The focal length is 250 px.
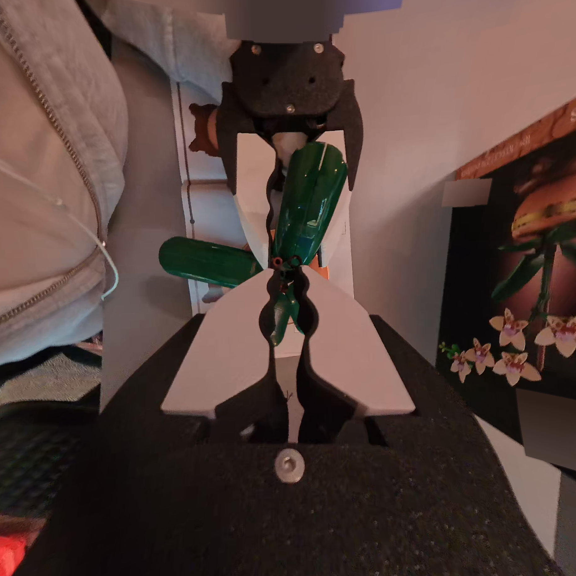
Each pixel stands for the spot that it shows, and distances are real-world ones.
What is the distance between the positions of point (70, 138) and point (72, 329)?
169 mm

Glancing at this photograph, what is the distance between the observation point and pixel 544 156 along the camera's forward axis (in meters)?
0.197

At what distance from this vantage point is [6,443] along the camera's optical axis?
30.1 cm

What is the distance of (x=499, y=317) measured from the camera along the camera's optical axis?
0.724 feet

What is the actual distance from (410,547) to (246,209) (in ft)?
0.561

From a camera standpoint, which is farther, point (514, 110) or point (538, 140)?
point (514, 110)

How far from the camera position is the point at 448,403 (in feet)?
0.209

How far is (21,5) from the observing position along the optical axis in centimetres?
15.7

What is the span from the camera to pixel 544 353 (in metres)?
0.182

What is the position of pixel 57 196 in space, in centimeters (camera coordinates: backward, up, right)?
(-19.0, 6.8, -17.1)

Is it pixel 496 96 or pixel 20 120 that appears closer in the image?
pixel 20 120

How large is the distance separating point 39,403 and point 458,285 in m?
0.532

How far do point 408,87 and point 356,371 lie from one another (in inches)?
13.84

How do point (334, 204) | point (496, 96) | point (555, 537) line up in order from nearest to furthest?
point (334, 204), point (496, 96), point (555, 537)

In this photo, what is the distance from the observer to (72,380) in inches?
36.71

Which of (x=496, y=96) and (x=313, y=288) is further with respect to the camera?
(x=496, y=96)

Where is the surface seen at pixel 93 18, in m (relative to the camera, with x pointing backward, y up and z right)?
(-0.250, 0.261, -0.188)

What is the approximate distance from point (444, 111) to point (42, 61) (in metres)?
0.368

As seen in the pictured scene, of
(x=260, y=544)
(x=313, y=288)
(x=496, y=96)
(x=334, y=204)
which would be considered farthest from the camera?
(x=496, y=96)

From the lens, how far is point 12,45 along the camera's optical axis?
157mm

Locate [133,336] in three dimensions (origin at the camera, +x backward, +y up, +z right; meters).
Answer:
(-0.270, -0.051, -0.165)

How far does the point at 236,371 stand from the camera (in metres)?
0.072

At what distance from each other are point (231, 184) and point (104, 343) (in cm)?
22.4
